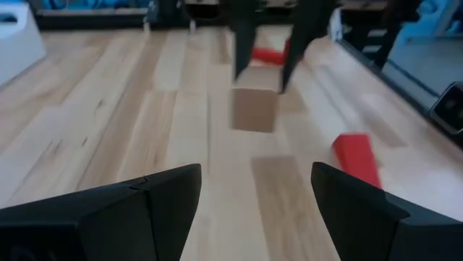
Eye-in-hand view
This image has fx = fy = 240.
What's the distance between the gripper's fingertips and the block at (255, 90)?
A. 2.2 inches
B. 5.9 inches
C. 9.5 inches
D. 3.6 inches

A

